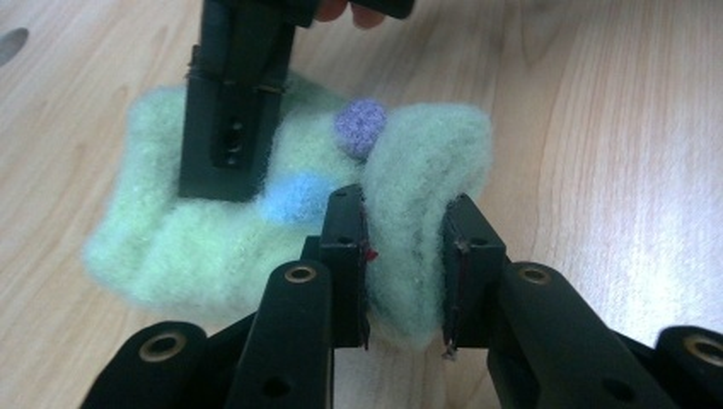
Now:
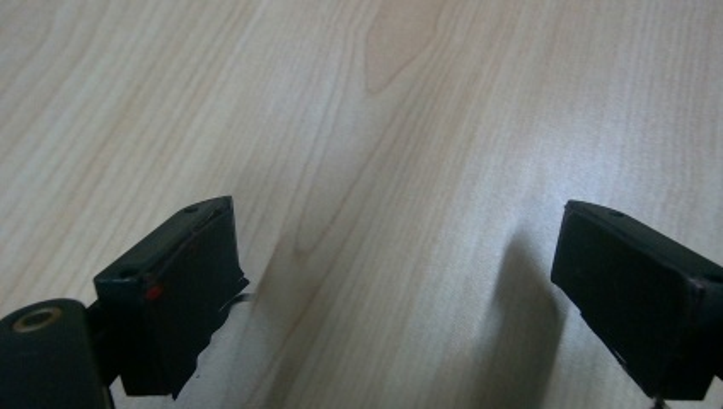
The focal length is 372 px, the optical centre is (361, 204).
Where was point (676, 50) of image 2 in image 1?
out of view
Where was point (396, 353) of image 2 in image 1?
out of view
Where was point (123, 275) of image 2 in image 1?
on the gripper
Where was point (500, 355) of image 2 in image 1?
out of view
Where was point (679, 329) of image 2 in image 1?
on the gripper
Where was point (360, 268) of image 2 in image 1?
out of view
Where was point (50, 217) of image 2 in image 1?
out of view
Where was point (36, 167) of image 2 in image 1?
out of view
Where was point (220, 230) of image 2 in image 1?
on the gripper
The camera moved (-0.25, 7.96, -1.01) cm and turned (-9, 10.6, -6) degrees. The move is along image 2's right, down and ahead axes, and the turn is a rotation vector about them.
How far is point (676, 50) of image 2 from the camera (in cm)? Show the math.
In image 1: out of view, so can't triangulate
Estimated depth ≈ 12.4 cm
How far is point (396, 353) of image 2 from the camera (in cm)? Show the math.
In image 1: out of view, so can't triangulate
Estimated depth ≈ 9.9 cm
